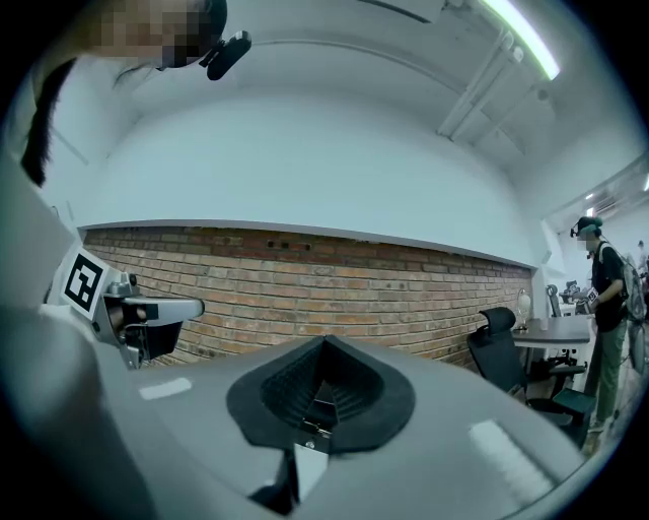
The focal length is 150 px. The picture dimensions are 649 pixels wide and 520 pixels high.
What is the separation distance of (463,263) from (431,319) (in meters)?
0.551

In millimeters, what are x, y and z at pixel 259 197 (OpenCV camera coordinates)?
(-323, -308, 692)

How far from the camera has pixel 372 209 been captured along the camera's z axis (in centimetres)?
75.8

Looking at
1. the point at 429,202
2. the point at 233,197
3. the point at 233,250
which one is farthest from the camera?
the point at 429,202

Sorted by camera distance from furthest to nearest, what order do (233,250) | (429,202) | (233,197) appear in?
(429,202) > (233,250) > (233,197)

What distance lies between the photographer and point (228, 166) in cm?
72.1

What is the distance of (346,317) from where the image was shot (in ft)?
2.433

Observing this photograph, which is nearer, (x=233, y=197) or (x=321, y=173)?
(x=233, y=197)

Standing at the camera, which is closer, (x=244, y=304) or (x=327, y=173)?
(x=244, y=304)

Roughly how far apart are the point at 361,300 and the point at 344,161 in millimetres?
797

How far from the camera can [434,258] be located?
2.966ft

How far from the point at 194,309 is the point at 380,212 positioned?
82.0 centimetres

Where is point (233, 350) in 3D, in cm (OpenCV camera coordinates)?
(-44.6, 44.5, 62.5)

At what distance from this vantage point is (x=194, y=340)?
0.601m

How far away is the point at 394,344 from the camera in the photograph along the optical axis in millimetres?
736

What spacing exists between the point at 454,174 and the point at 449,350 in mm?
1411

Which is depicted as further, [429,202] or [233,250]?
[429,202]

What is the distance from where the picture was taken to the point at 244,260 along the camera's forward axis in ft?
2.444

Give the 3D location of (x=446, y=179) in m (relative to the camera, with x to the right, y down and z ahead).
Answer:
(0.975, -0.647, 0.954)

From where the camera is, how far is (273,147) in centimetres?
78.6

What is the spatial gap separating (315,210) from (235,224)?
402mm

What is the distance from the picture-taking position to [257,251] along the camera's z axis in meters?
0.765

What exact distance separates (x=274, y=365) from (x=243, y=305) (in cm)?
74.8
